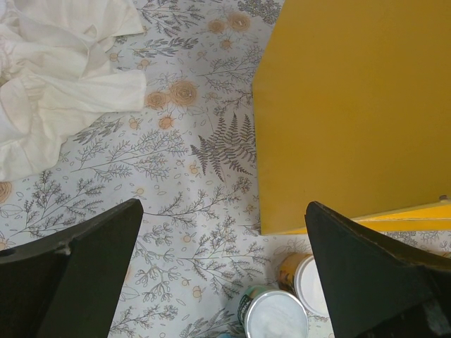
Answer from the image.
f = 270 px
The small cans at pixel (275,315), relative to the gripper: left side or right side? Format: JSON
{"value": "right"}
